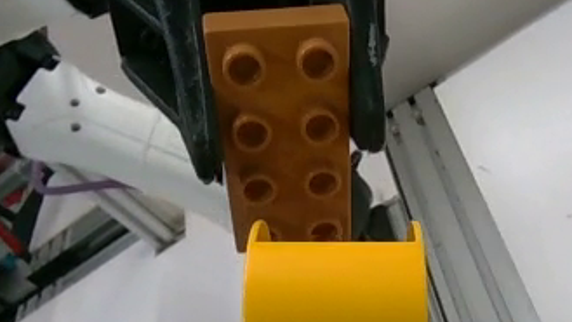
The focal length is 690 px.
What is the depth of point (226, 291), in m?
0.721
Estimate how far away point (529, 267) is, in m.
0.526
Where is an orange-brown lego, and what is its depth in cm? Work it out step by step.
Position in the image: (275, 61)
Endpoints: (221, 132), (347, 119)
Size in the image = √((347 − 221)² + (132 − 119)²) = 127 px
Physical size ≈ 2.9 cm
Distance from the camera = focal length × physical size ÷ size in the image = 690 × 2.9 ÷ 127 = 15.8 cm
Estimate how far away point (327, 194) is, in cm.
17.0
